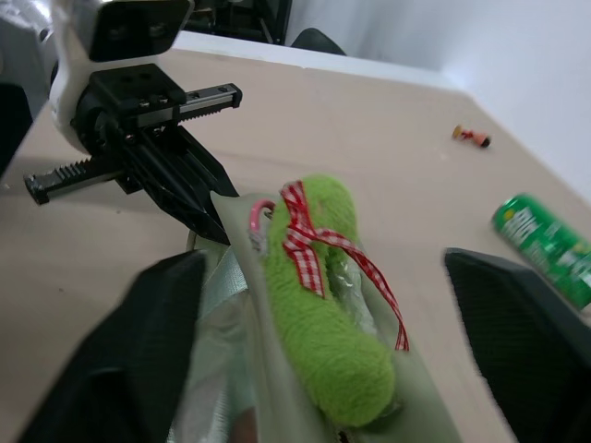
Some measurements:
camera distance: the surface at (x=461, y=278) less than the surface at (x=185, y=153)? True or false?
true

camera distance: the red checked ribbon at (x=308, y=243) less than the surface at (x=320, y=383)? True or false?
false

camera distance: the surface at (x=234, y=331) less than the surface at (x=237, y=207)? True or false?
false

